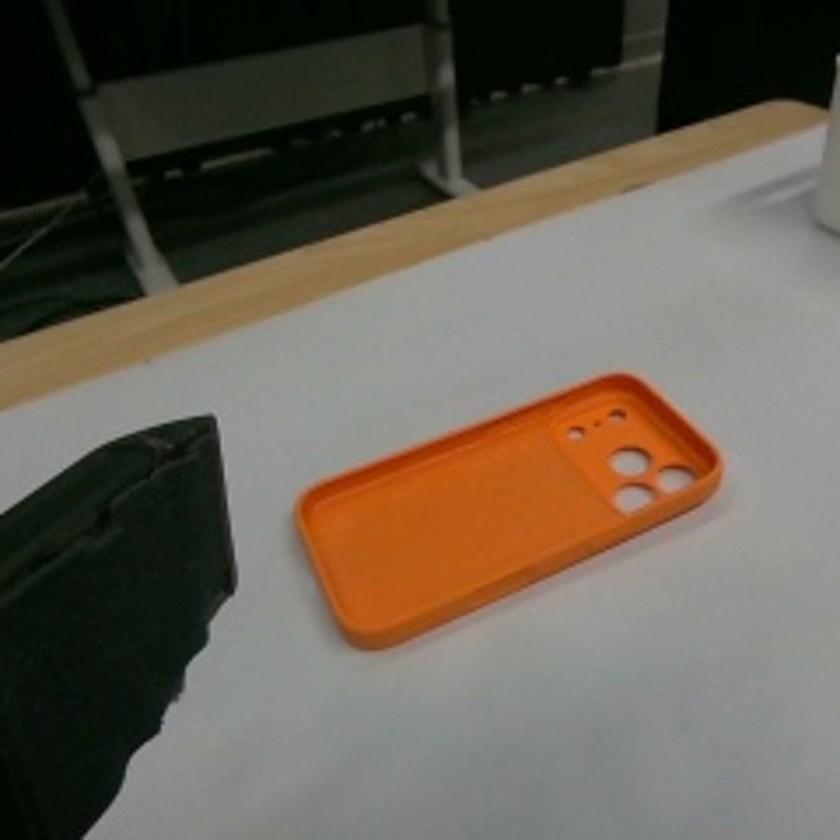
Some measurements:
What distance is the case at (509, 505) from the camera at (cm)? 28.6 cm
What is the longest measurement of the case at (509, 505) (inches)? 6.0 in
